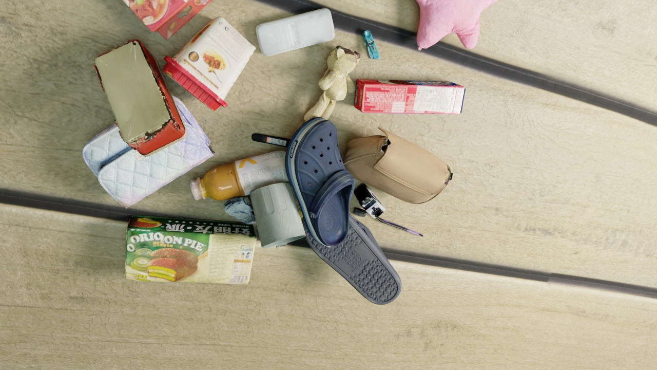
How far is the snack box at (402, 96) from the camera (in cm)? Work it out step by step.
Edge pixels: (354, 96), (464, 97)
Real size across the view: about 21.0 cm
Size in pixels = sqrt((464 - 354)^2 + (97 - 96)^2) = 110 px
Focal length: about 470 px
Distance = focal length * real size / size in pixels = 470 * 21.0 / 110 = 89.7 cm
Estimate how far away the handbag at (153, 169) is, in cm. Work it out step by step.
Edge pixels: (98, 180), (196, 120)
Real size across the view: about 20.1 cm
Size in pixels = sqrt((196 - 98)^2 + (180 - 120)^2) = 115 px
Distance = focal length * real size / size in pixels = 470 * 20.1 / 115 = 82.1 cm
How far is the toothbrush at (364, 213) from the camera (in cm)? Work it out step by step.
Edge pixels: (353, 208), (420, 236)
Real size across the view: about 16.0 cm
Size in pixels = sqrt((420 - 353)^2 + (236 - 208)^2) = 73 px
Distance = focal length * real size / size in pixels = 470 * 16.0 / 73 = 103.0 cm
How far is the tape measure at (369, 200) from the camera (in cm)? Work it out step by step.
Edge pixels: (355, 188), (378, 216)
Real size across the view: about 7.6 cm
Size in pixels = sqrt((378 - 355)^2 + (216 - 188)^2) = 36 px
Distance = focal length * real size / size in pixels = 470 * 7.6 / 36 = 99.2 cm
